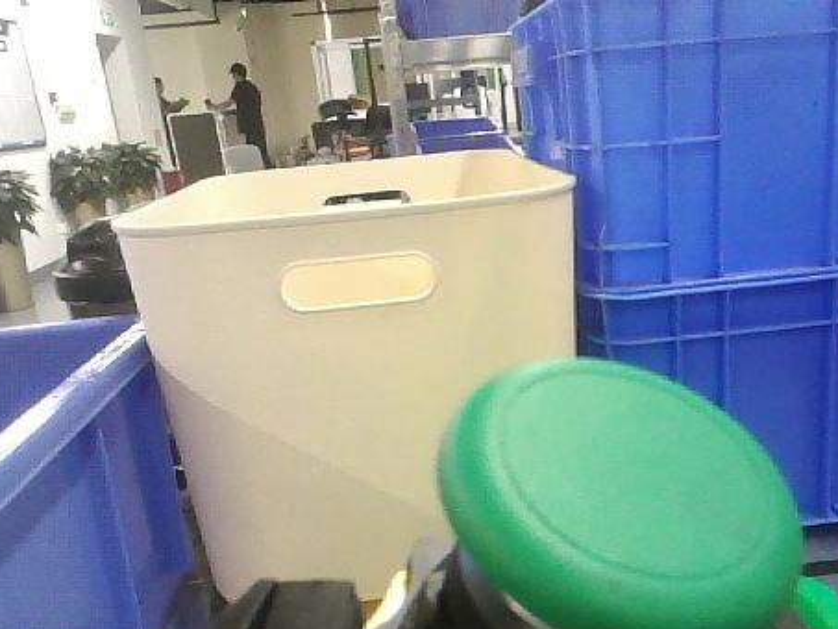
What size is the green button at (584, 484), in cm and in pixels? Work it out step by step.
True size ≈ 3.6 cm
Opposite edges: (464, 407), (781, 611)
Size in pixels = √((781 - 464)² + (611 - 407)²) = 377 px
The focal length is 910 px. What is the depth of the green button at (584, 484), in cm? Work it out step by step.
Depth = focal length · true size / size in pixels = 910 · 3.6 / 377 = 8.7 cm
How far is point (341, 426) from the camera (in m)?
0.488
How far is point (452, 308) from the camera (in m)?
0.473
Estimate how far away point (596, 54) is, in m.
0.479
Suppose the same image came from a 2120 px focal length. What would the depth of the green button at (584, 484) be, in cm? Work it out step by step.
Depth = focal length · true size / size in pixels = 2120 · 3.6 / 377 = 20.2 cm
